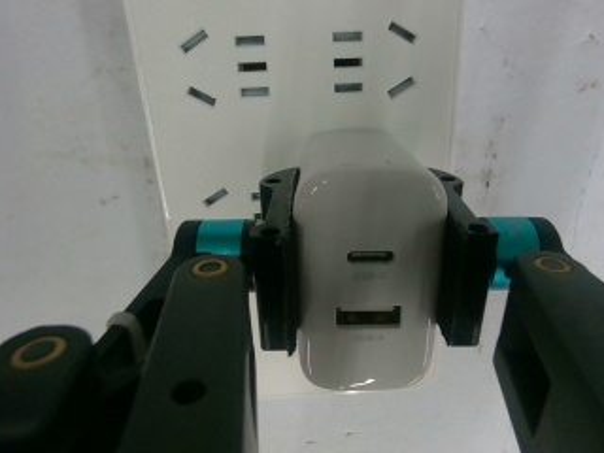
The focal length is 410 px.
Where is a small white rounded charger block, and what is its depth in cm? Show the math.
Position in the image: (370, 201)
Edge pixels: (301, 260), (438, 260)
Size in pixels = 438 - 301 = 137 px
Real size ≈ 2.4 cm
Distance from the camera = focal length · real size / size in pixels = 410 · 2.4 / 137 = 7.2 cm
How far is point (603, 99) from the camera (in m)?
0.143
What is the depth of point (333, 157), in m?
0.075
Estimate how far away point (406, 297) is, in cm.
7.2
